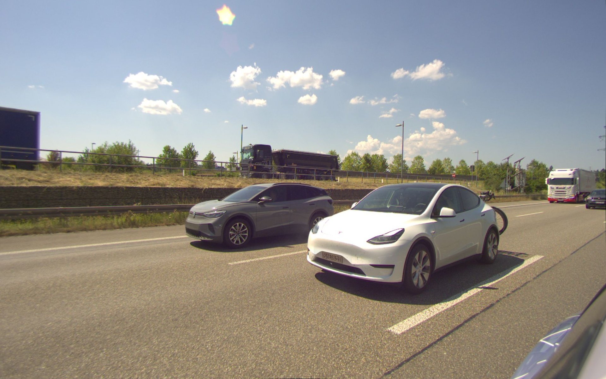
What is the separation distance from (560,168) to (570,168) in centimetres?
87

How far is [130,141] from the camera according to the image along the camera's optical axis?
141 ft

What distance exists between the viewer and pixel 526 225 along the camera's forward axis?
42.2 ft

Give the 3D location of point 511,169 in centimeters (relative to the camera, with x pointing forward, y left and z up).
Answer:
(4601, -3114, 235)

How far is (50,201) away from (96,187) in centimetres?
164

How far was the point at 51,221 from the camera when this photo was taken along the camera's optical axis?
10.5 meters

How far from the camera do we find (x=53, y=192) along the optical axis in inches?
492

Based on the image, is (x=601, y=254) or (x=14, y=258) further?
(x=601, y=254)

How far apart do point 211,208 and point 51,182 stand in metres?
9.32

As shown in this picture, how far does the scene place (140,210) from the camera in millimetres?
11892

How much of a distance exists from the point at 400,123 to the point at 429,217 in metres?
29.9

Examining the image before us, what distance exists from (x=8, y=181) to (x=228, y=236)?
34.5 ft

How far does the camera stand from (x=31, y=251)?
23.3 feet

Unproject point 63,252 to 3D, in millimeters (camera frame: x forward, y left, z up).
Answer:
(7148, 5381, -1465)

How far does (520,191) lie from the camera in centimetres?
4782

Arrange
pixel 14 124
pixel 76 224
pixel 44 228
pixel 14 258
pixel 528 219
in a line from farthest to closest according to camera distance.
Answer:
1. pixel 14 124
2. pixel 528 219
3. pixel 76 224
4. pixel 44 228
5. pixel 14 258

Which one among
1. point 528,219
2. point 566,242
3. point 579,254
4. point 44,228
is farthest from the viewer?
point 528,219

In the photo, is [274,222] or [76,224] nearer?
[274,222]

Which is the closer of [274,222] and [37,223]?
[274,222]

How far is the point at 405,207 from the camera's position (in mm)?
5713

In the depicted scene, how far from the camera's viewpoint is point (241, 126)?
35748 millimetres

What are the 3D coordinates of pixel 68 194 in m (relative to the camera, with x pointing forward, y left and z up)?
(12.79, 9.42, -0.34)

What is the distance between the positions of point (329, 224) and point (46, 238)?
8.45 metres
